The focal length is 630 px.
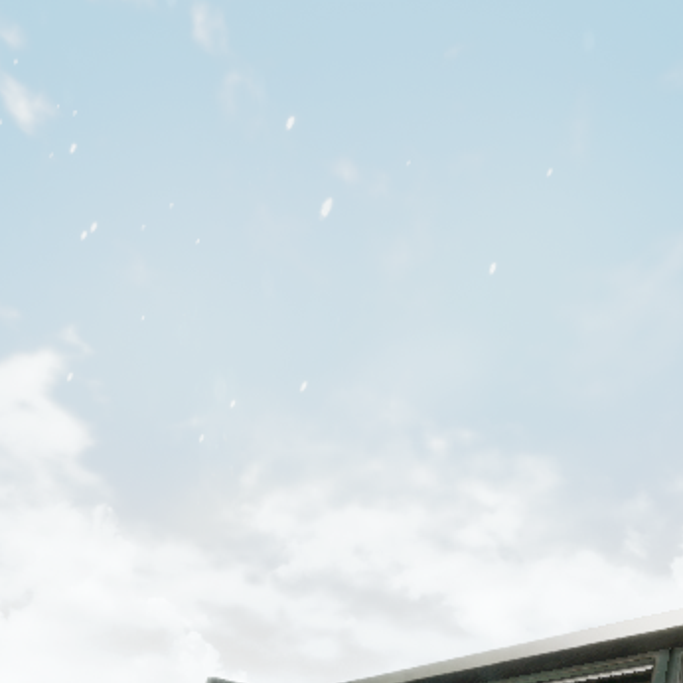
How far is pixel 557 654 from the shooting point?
21.0 ft

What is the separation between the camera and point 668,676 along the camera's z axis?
13.1 feet

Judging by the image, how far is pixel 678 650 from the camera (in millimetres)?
4226

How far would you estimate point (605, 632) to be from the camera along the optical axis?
6477 mm

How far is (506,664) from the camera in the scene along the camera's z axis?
6722mm
